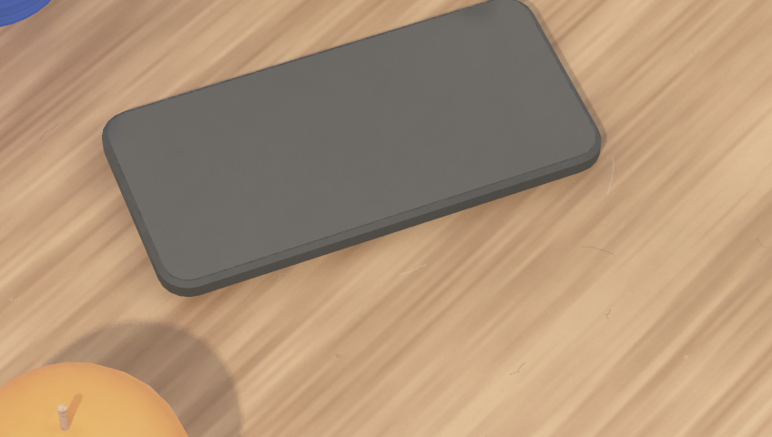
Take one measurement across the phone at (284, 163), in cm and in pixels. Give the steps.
True size ≈ 15.1 cm
Edge pixels: (130, 213), (565, 73)
Size in the image = √((565 − 130)² + (213 − 73)²) = 457 px
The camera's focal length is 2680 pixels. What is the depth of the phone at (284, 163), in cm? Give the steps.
Depth = focal length × true size ÷ size in the image = 2680 × 15.1 ÷ 457 = 88.6 cm
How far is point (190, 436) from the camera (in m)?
0.809
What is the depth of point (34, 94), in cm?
88.3
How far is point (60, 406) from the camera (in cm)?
72.6
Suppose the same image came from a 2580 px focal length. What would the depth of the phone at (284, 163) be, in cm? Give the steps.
Depth = focal length × true size ÷ size in the image = 2580 × 15.1 ÷ 457 = 85.2 cm
